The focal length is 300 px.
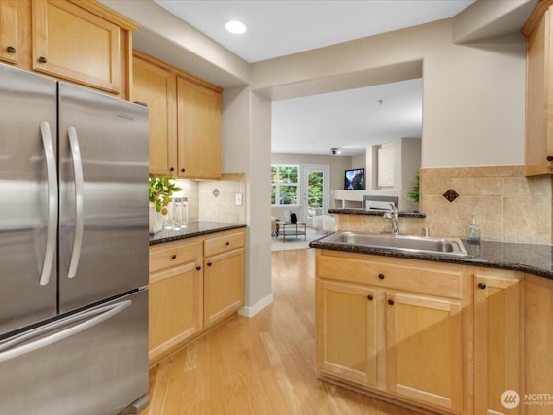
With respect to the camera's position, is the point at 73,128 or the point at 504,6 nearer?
the point at 73,128

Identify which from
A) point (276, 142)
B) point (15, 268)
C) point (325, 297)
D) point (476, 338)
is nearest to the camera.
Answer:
point (15, 268)

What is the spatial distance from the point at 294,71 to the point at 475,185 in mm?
1736

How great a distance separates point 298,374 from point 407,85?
10.5ft

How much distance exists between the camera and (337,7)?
2035 millimetres

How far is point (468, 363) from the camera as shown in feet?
4.99

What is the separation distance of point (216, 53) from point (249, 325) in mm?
2400

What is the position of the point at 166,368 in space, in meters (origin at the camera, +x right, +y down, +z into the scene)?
(-0.76, 1.13, 2.15)

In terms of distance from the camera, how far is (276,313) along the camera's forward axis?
310 centimetres

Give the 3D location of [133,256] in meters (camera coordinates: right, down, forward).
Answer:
(-0.77, 0.26, 1.67)

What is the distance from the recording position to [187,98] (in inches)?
107

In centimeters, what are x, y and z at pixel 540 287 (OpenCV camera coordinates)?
(120, 36, 136)

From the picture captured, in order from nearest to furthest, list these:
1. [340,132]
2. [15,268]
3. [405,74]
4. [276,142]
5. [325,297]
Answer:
[15,268], [325,297], [405,74], [340,132], [276,142]

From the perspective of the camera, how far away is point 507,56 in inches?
77.3

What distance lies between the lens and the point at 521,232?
6.32 ft

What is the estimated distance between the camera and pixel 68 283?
1.37 m

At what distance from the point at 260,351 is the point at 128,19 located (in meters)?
2.42

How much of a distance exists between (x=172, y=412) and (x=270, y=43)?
106 inches

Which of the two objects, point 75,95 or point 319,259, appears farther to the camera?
point 319,259

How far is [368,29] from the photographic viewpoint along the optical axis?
2.29m

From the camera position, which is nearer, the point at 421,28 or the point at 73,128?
the point at 73,128

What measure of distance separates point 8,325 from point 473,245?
237 centimetres

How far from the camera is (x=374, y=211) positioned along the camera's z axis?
234cm
